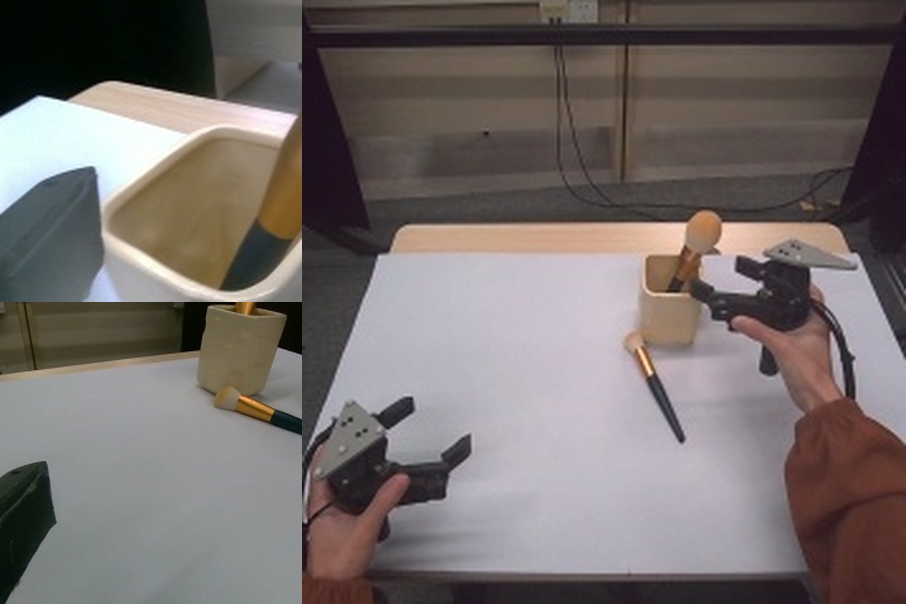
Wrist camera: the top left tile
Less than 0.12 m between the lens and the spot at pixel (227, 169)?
no
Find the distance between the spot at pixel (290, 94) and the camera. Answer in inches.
71.3 in
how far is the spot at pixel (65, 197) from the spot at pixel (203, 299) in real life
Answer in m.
0.055 m
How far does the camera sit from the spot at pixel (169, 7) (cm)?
130.0 cm
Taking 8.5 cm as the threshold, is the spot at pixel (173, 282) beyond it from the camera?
yes
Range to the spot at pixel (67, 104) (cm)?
55.6 cm
